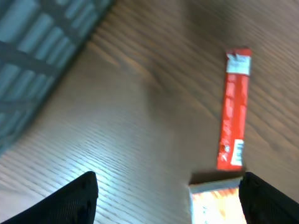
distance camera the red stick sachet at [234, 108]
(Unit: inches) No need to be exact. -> 10 in
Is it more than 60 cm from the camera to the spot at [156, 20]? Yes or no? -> No
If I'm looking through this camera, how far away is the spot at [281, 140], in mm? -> 258 mm
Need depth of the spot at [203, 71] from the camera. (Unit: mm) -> 253 mm
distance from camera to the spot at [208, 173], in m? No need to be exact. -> 0.25 m
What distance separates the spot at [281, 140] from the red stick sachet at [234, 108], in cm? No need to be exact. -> 8 cm
